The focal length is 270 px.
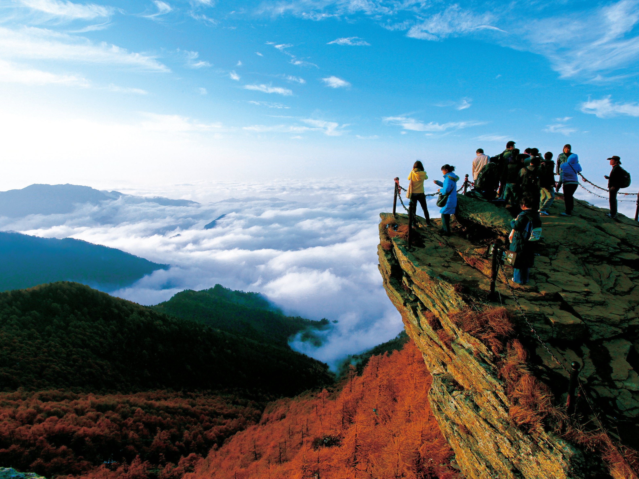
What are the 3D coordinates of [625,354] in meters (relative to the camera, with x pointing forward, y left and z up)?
(6.33, -7.81, -2.93)

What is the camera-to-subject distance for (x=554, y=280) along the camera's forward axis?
8.52 meters

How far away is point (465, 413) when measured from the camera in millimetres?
7259

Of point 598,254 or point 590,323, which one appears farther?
point 598,254

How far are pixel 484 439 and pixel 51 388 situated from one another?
4817 cm

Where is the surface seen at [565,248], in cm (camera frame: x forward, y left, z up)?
(1016, -993, -36)

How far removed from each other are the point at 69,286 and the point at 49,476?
138ft

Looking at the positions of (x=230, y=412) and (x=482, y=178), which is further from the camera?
(x=230, y=412)

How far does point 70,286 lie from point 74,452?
3993 cm

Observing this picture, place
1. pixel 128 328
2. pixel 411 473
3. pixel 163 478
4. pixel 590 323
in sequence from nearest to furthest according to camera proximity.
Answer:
pixel 590 323
pixel 411 473
pixel 163 478
pixel 128 328

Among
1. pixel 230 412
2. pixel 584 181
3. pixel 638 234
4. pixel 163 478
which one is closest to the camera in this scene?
pixel 638 234

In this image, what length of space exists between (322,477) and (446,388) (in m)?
9.57

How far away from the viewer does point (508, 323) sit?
23.1 ft

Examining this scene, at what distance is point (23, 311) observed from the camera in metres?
46.9

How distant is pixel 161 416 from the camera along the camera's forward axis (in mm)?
32526

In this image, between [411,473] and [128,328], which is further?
[128,328]

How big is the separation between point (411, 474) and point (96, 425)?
33000 millimetres

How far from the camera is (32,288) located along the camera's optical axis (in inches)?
2117

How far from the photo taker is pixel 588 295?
7.82 metres

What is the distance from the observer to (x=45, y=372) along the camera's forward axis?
36727 mm

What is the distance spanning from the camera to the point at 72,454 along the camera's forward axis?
2436 centimetres

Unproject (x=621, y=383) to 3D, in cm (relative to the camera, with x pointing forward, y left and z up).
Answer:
(576, -700, -332)

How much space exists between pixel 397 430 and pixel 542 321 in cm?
848
